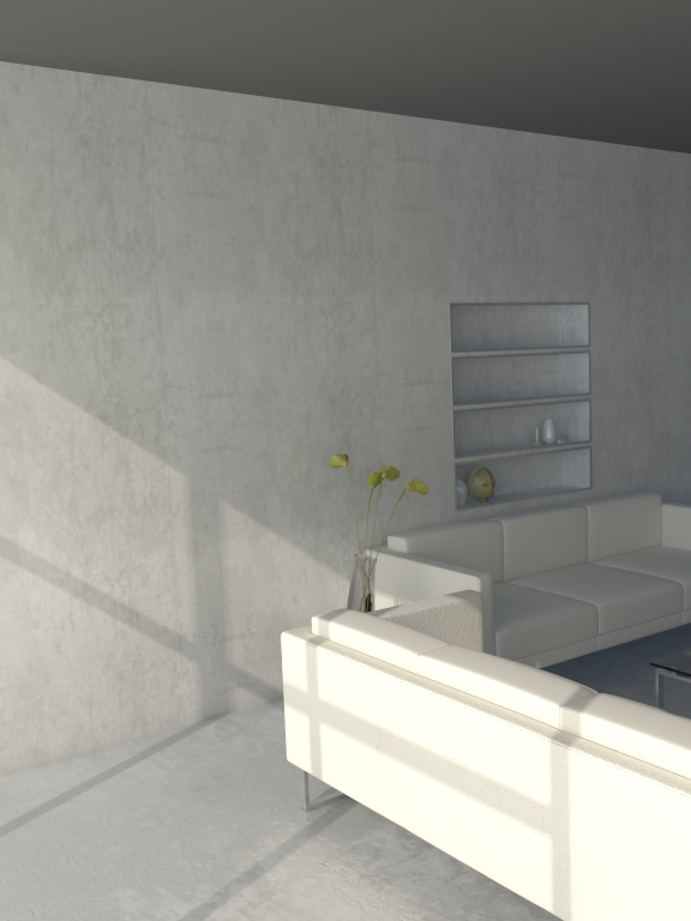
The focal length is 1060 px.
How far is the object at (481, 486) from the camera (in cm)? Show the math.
Edges: (481, 466), (481, 502)
Physical size: about 18.2 cm
Size in the image = 502 - 466 = 36 px
Distance from the camera = focal length * physical size / size in the image = 1060 * 18.2 / 36 = 535.9 cm
